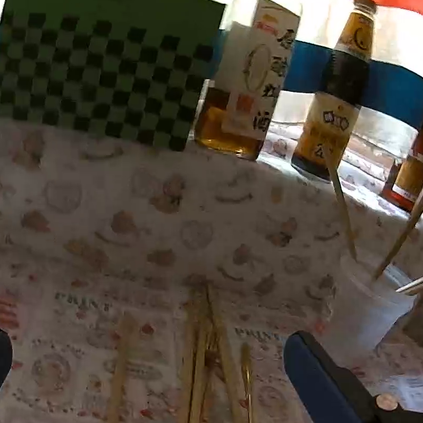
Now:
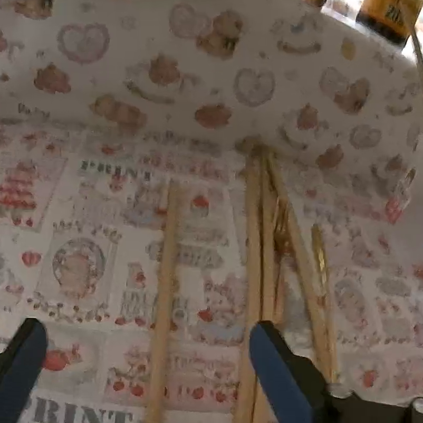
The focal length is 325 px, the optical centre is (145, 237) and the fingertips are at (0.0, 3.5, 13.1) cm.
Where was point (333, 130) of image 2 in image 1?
[266, 262]
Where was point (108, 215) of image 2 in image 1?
[74, 337]
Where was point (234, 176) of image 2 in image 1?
[178, 307]
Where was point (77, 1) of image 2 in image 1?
[59, 161]
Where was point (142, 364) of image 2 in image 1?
out of view
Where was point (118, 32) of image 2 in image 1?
[90, 189]
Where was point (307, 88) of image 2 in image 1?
[241, 231]
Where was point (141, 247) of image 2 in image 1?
[99, 363]
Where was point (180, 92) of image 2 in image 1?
[136, 239]
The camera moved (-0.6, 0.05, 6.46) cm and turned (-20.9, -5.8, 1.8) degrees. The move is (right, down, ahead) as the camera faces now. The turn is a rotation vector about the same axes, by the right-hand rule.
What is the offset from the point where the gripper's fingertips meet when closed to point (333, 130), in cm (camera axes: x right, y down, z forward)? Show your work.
In image 1: (266, 262)
Lens distortion: too large to triangulate
Estimated depth ≈ 25.1 cm
Right of the camera ≈ 17.4 cm
Down from the camera ≈ -9.9 cm
From the fingertips = (right, down, depth) - fingertips = (17.4, -9.9, 25.1) - (0.0, 3.5, 13.1) = (17.4, -13.4, 12.0) cm
Between the fingers? no
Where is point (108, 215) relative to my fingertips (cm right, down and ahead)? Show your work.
In image 1: (74, 337)
Lens distortion: small
Without the rotation = (74, 337) rotated by (20.9, 5.8, -1.8) degrees = (112, 216)
Shift in x = 112 - 108 = 4 px, too small to triangulate
Estimated depth ≈ 20.0 cm
Right of the camera = (x - centre x) * depth / focal length = (108 - 145) * 20.0 / 325 = -2.3 cm
Down from the camera = (y - centre y) * depth / focal length = (215 - 237) * 20.0 / 325 = -1.4 cm
From the fingertips = (right, down, depth) - fingertips = (-2.3, -1.4, 20.0) - (0.0, 3.5, 13.1) = (-2.3, -4.9, 6.9) cm
Between the fingers? no
